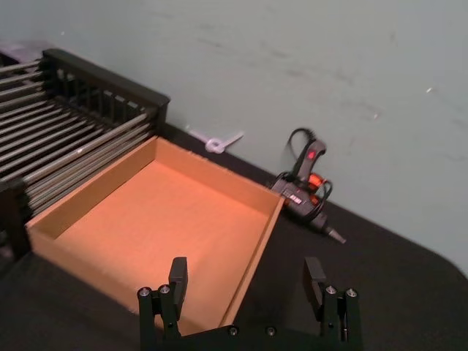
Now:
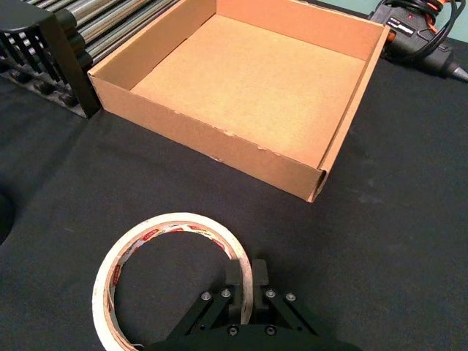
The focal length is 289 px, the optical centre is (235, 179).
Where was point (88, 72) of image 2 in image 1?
[26, 224]
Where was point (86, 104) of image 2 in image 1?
[15, 250]
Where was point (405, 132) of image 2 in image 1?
[293, 285]
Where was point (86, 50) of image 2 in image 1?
[29, 203]
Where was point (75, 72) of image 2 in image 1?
[13, 226]
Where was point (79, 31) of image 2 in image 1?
[27, 191]
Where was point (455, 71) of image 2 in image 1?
[330, 232]
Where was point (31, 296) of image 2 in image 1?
out of view
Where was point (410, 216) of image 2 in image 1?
out of view
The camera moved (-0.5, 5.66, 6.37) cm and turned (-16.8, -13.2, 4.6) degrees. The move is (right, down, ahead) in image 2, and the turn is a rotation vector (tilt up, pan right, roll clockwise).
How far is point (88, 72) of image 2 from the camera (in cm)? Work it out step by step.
Same point in image 1: (26, 224)
Lens distortion: small
With the camera's turn undone = (26, 224) rotated by (16.8, 13.2, -4.6) degrees = (116, 150)
Disparity in y = 150 − 72 = 78 px
Pixels from centre = 150 − 179 = -29 px
Depth = (focal length × move down − pixels from centre × move ahead) / disparity = (289 × 5.66 − (-29) × 6.37) / 78 = (1635.74 − (-184.73)) / 78 = 1820.47 / 78 = 23.3 cm
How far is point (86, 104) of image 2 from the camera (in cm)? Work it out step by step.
Same point in image 1: (15, 250)
Lens distortion: small
With the camera's turn undone = (15, 250) rotated by (16.8, 13.2, -4.6) degrees = (113, 172)
Disparity in y = 172 − 104 = 68 px
Pixels from centre = 172 − 179 = -7 px
Depth = (focal length × move down − pixels from centre × move ahead) / disparity = (289 × 5.66 − (-7) × 6.37) / 68 = (1635.74 − (-44.59)) / 68 = 1680.33 / 68 = 24.7 cm
